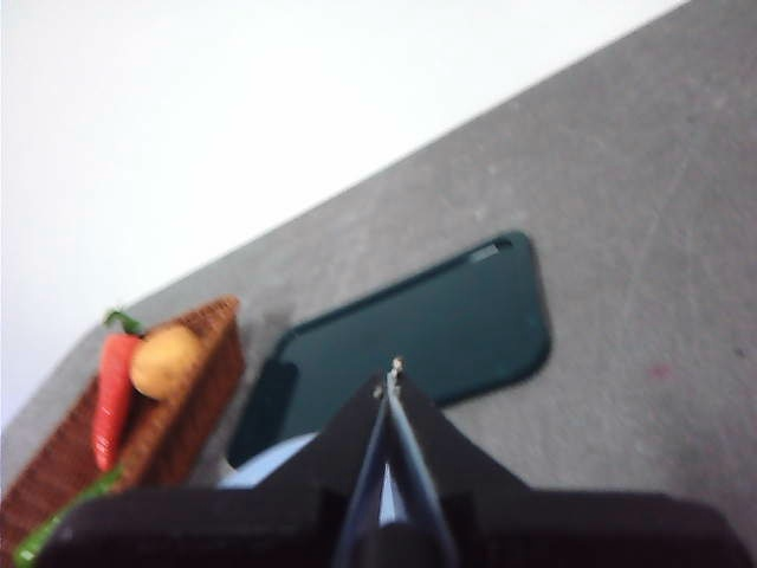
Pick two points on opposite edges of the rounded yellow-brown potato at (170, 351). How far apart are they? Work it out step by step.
Real size ≈ 7.5 cm
Opposite edges: (137, 390), (189, 330)
Size in pixels = √((189 - 137)² + (390 - 330)²) = 79 px
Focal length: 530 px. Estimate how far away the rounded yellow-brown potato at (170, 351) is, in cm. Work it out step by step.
Distance = focal length × real size / size in pixels = 530 × 7.5 / 79 = 50.3 cm
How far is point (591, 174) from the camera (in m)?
0.454
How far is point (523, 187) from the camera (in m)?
0.503
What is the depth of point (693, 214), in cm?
34.9
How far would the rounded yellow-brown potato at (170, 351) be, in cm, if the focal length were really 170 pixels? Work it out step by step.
Distance = focal length × real size / size in pixels = 170 × 7.5 / 79 = 16.1 cm
